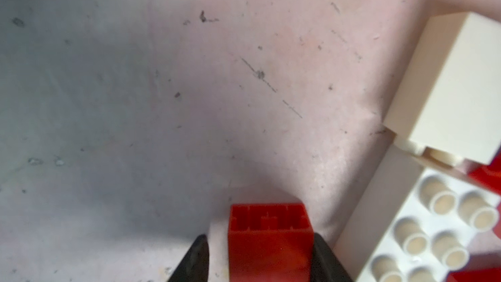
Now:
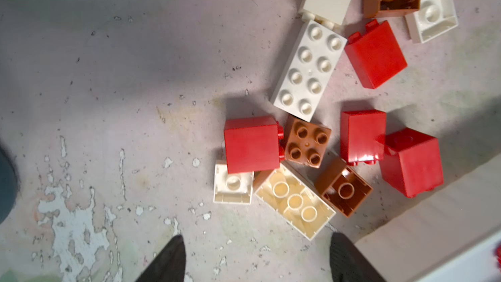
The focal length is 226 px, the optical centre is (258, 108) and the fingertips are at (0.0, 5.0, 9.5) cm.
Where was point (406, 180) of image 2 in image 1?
out of view
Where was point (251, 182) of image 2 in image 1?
out of view
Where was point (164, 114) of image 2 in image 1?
out of view
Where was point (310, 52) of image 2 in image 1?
[423, 234]
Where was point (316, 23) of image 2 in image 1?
[436, 170]
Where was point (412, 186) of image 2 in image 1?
out of view
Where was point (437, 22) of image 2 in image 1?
out of view
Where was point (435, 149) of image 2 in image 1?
out of view
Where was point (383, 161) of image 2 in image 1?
out of view
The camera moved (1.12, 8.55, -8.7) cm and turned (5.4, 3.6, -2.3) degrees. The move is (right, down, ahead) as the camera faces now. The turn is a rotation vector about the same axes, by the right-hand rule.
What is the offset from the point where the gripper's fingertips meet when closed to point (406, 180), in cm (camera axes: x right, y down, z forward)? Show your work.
In image 1: out of view, so can't triangulate
Depth ~ 17.8 cm
Right of the camera ~ 11.7 cm
Down from the camera ~ 5.3 cm
From the fingertips = (right, down, depth) - fingertips = (11.7, 5.3, 17.8) - (0.0, 5.0, 9.5) = (11.7, 0.3, 8.3) cm
Between the fingers? no
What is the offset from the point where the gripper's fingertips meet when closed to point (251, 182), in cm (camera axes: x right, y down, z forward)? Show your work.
In image 1: out of view, so can't triangulate
Depth ~ 19.0 cm
Right of the camera ~ -0.6 cm
Down from the camera ~ 5.8 cm
From the fingertips = (right, down, depth) - fingertips = (-0.6, 5.8, 19.0) - (0.0, 5.0, 9.5) = (-0.6, 0.8, 9.5) cm
Between the fingers? no
